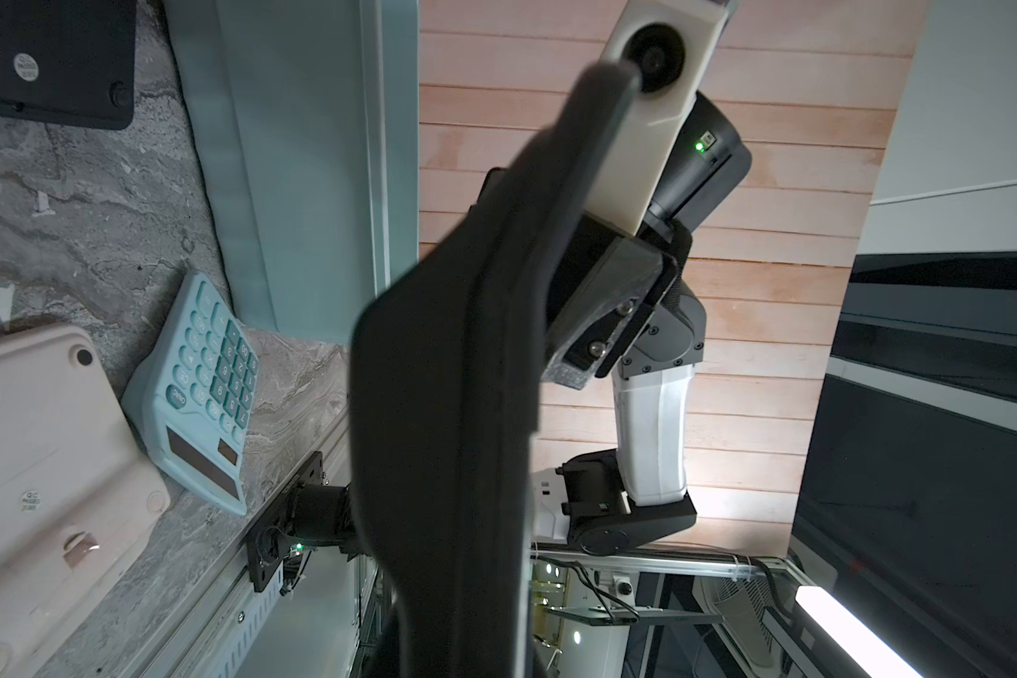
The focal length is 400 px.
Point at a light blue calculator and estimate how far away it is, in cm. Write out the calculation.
Location: (189, 392)
Opposite edges: (181, 483), (200, 272)
Span in the image = sqrt((200 - 181)**2 + (483 - 272)**2) = 212 px
True span ~ 13.7 cm
Distance from the camera = focal length * true span / span in the image = 400 * 13.7 / 212 = 25.8 cm
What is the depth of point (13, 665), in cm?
16.4
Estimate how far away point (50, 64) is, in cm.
17.0
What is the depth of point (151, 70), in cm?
25.1
